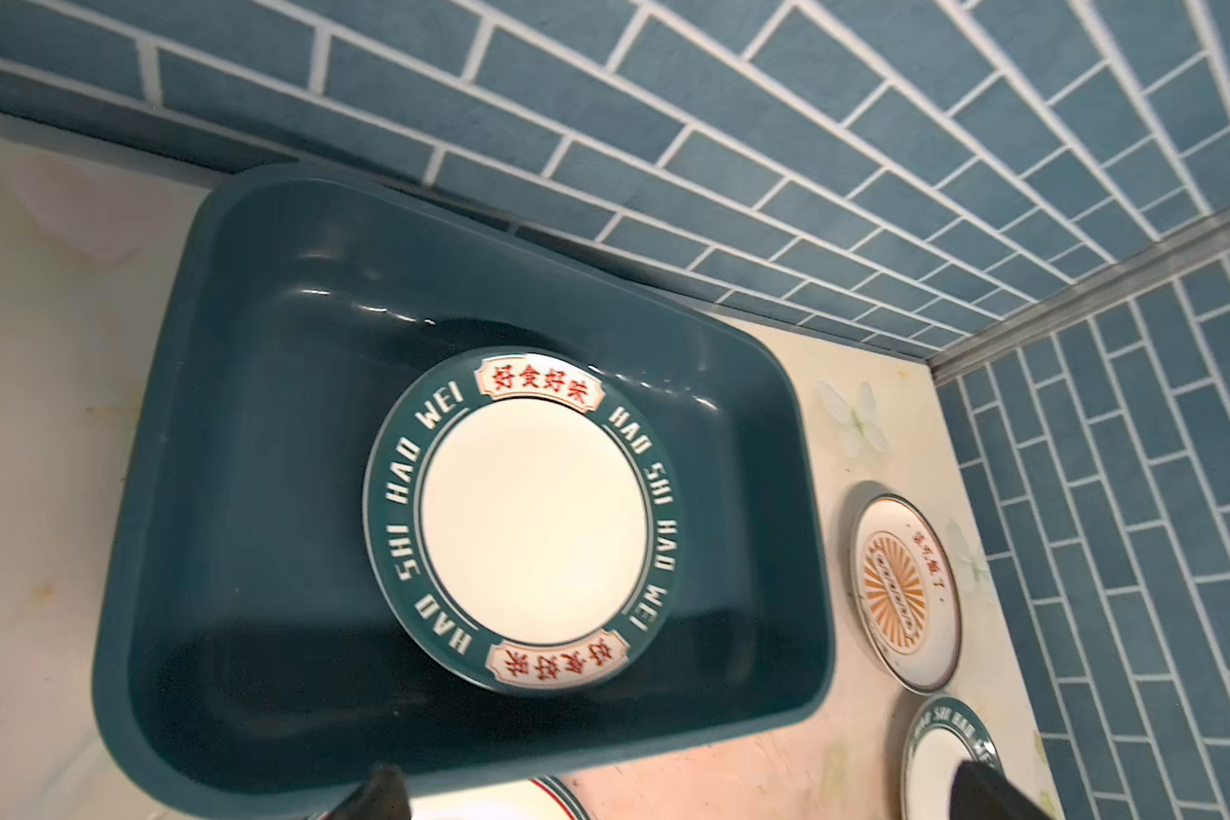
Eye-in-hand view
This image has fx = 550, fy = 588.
Which thirds line would the dark teal rectangular plastic bin at column 263, row 682 have to cross the centre of the frame to reach: left or right? right
Seen through the front of a slide of this image, which side holds the dark teal rectangular plastic bin at column 263, row 682, left or right? left
